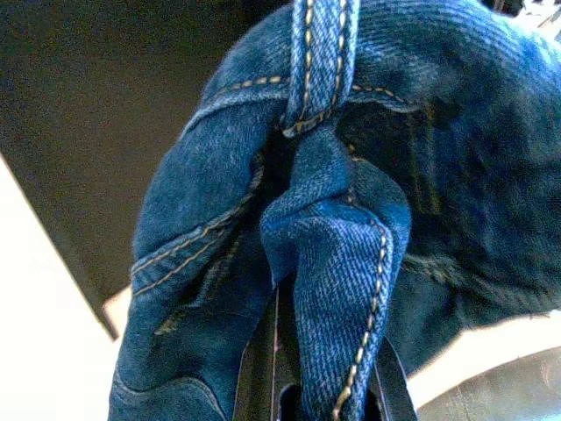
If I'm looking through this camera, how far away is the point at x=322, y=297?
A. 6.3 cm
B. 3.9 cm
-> A. 6.3 cm
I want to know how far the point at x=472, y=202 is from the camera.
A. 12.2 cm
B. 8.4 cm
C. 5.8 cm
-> B. 8.4 cm
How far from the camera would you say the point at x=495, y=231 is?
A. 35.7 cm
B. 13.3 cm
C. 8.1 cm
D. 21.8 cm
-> C. 8.1 cm
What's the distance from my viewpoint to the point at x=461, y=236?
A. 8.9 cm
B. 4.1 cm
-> A. 8.9 cm
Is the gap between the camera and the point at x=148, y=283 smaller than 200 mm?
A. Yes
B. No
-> A. Yes
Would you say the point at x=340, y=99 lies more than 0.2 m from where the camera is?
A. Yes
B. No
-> B. No
